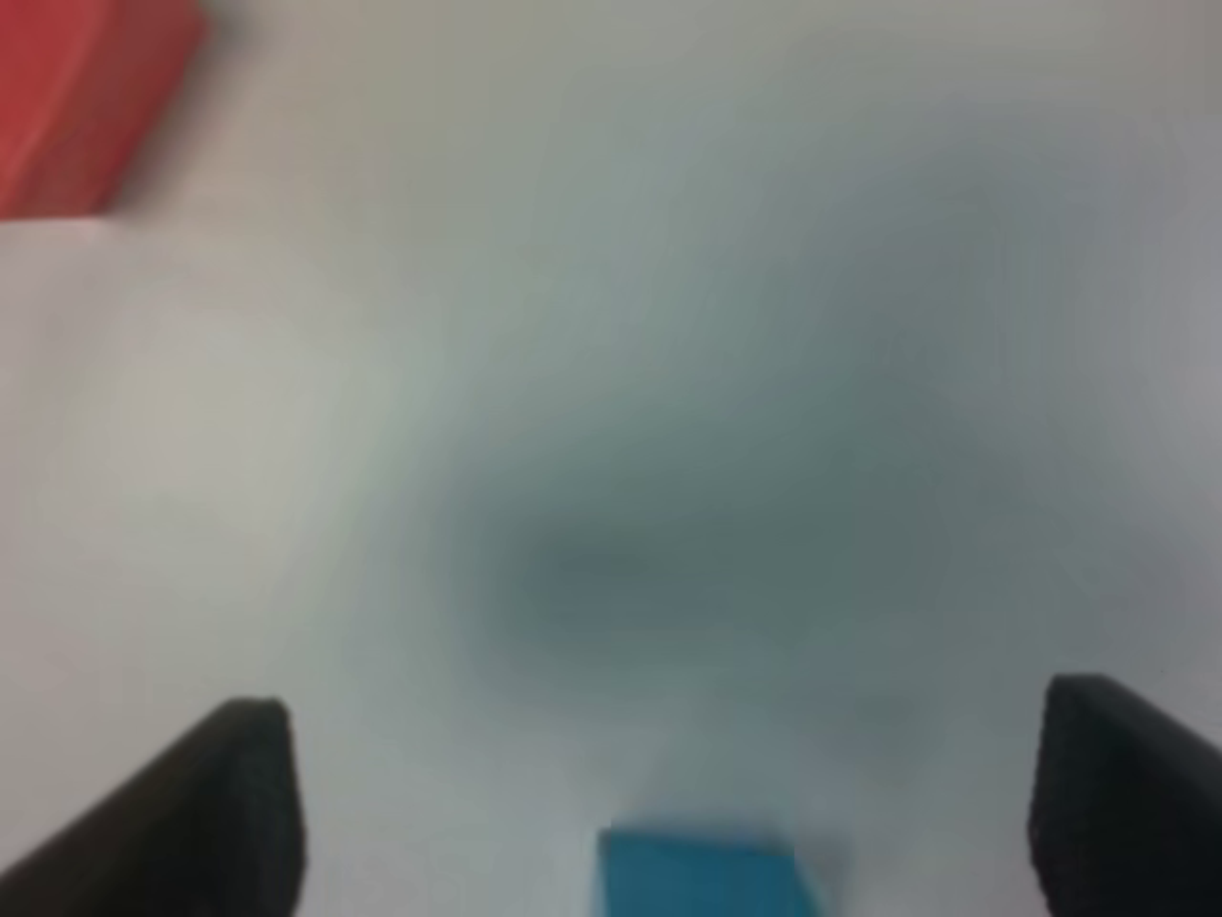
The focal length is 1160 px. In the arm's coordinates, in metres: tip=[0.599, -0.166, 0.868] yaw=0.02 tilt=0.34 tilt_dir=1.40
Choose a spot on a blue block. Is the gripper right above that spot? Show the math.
Blue block: pixel (655, 877)
Going straight down, the gripper lands at: (575, 583)
Error right in the image ≈ 0.015 m
Error up in the image ≈ -0.055 m
Image right, in the arm's axes = (cos(yaw), sin(yaw)) = (cos(0.02), sin(0.02)) = (1.000, 0.020)
Image up, in the arm's axes = (-sin(yaw), cos(yaw)) = (-0.020, 1.000)
Move = error right × image right + error up × image up = 0.015 × (1.000, 0.020) + (-0.055) × (-0.020, 1.000) = (0.016, -0.055) m
New position = tip + move = (0.599, -0.166) + (0.016, -0.055) = (0.615, -0.221) m
Distance to move = √(0.016² + (-0.055)²) = 0.057 m
Lined up (within 0.02 m)? 0.057 ≥ 0.02, so no
